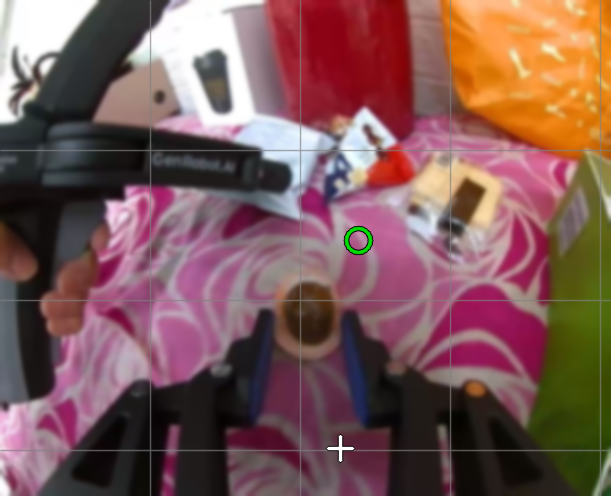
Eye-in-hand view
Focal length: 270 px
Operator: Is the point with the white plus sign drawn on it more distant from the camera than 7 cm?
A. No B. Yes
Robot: B
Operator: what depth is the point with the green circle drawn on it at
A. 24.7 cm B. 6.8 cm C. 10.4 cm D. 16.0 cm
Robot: D
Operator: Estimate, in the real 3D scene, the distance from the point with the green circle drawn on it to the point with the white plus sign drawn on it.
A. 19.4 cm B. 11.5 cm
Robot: B
